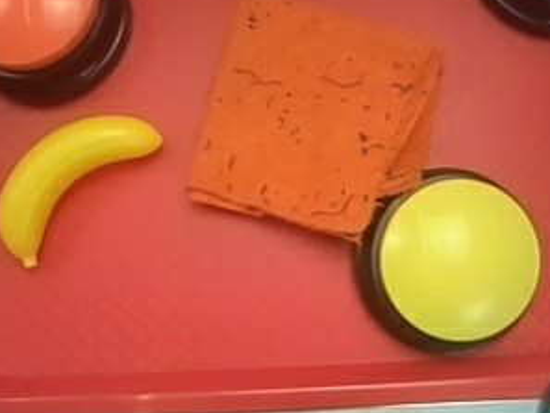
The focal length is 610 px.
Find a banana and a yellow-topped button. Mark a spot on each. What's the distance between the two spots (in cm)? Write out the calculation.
Banana: pixel (67, 175), depth ~ 28.6 cm
Yellow-topped button: pixel (452, 260), depth ~ 26.9 cm
Offset across the image ~ 18.2 cm
Depth offset = 28.6 - 26.9 = 1.7 cm
Distance = sqrt(offset across the image**2 + depth offset**2) = sqrt(18.2**2 + 1.7**2) = 18.3 cm
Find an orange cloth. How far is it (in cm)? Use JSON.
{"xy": [313, 115], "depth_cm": 28.9}
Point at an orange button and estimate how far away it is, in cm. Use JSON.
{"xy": [32, 2], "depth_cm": 27.5}
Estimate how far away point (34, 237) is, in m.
0.287
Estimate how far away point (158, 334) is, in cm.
29.2
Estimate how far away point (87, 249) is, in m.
0.295
